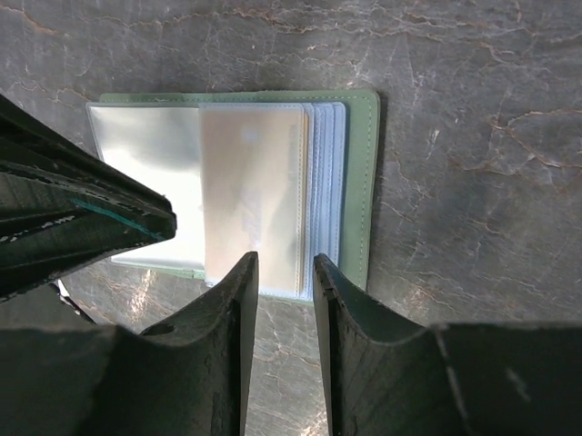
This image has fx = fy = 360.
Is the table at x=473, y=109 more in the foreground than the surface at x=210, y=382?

no

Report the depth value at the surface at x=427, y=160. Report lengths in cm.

approx. 14.7 cm

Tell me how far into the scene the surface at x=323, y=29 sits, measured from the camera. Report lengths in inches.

approx. 6.0 in

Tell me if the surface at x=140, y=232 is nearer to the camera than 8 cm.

no

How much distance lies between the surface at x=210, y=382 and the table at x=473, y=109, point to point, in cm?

approx. 13.3 cm

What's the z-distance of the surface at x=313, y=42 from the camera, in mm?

approx. 155 mm

